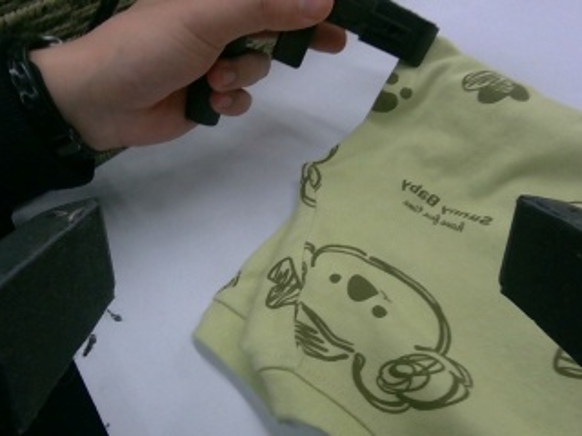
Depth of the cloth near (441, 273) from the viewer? Depth: 186 mm.
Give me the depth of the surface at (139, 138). Roughly 247 mm from the viewpoint.
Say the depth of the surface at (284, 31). The depth is 221 mm.
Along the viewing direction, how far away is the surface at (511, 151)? Maybe 200 mm.
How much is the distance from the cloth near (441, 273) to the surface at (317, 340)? Roughly 65 mm.
